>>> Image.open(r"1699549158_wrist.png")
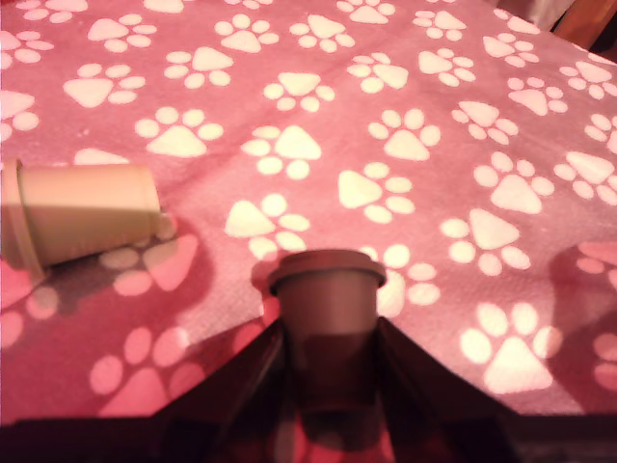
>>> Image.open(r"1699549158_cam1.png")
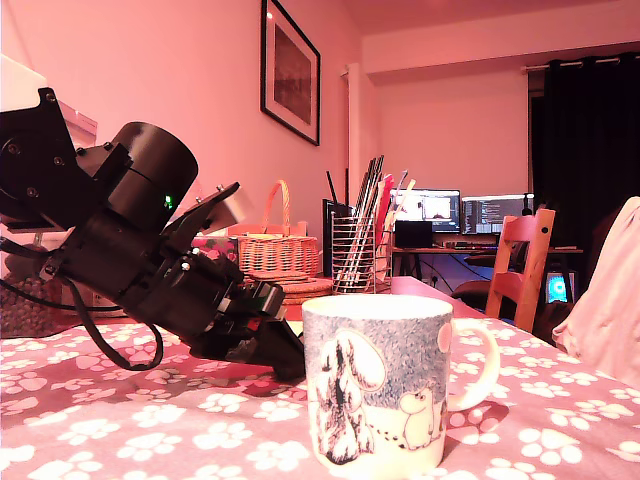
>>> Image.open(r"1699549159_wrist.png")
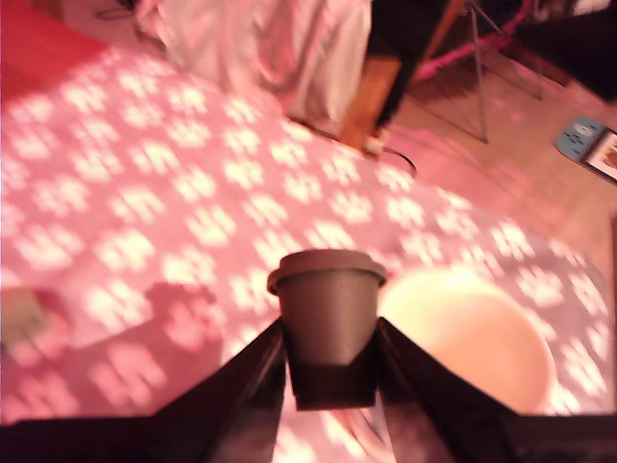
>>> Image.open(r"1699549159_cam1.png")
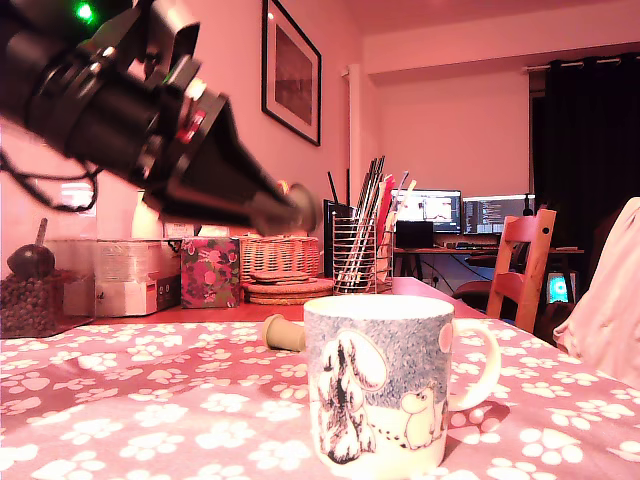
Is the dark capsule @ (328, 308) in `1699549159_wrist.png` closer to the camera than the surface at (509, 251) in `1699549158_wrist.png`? yep
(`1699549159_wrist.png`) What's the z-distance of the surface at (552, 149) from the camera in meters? 1.722 m
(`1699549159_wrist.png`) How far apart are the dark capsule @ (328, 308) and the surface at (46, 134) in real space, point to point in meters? 0.318 m
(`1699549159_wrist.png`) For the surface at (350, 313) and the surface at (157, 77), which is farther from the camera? the surface at (157, 77)
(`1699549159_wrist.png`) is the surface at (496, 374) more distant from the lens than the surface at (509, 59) nope
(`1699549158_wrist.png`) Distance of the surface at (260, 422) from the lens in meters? 0.095 m
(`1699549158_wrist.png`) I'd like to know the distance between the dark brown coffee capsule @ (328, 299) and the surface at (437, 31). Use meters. 0.204 m
